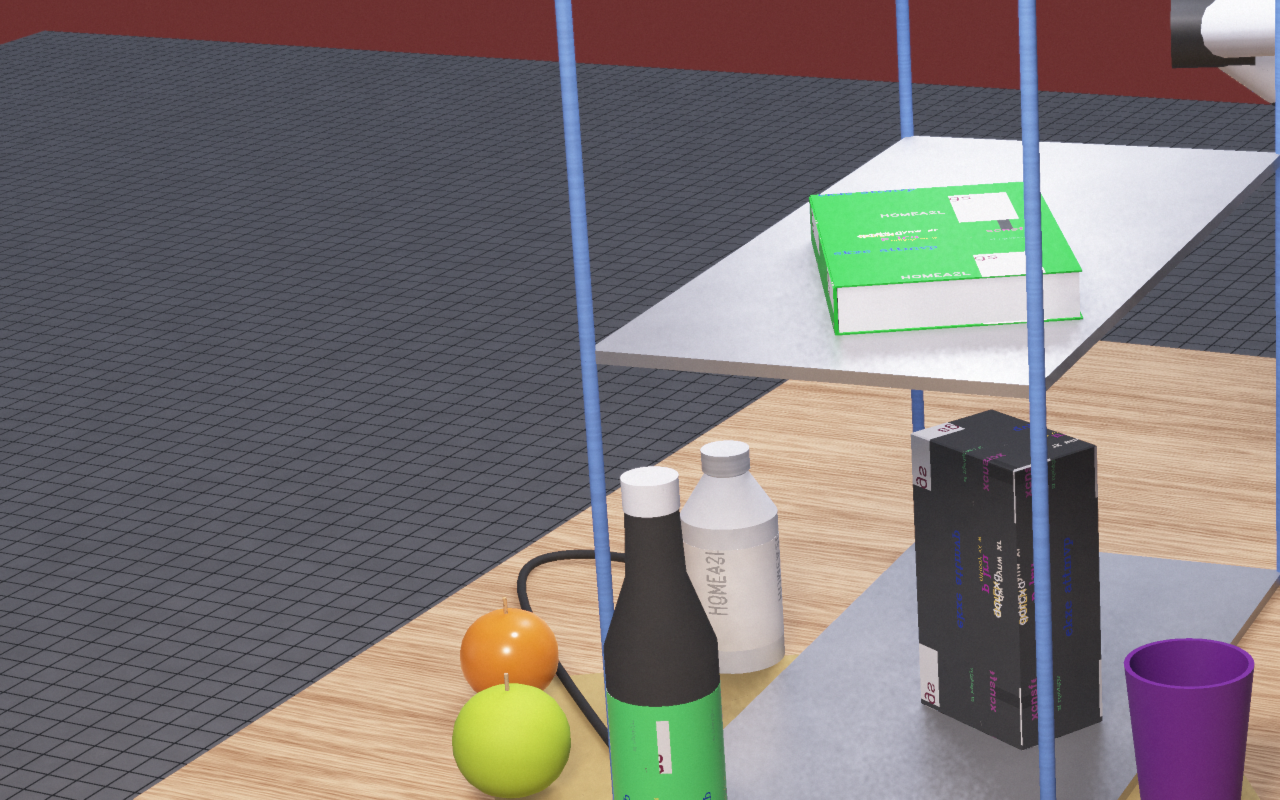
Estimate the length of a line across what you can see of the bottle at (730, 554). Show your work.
Real size ≈ 14.5 cm
Edge pixels: (724, 441), (738, 673)
Apparent size = √((738 − 724)² + (673 − 441)²) = 232 px
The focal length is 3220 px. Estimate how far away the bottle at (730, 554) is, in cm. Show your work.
Depth = focal length × real size ÷ apparent size = 3220 × 14.5 ÷ 232 = 201.2 cm
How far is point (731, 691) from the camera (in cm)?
196.9
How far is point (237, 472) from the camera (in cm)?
466.2
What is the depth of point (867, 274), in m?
1.70
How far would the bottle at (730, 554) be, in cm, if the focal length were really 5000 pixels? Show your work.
Depth = focal length × real size ÷ apparent size = 5000 × 14.5 ÷ 232 = 312.5 cm
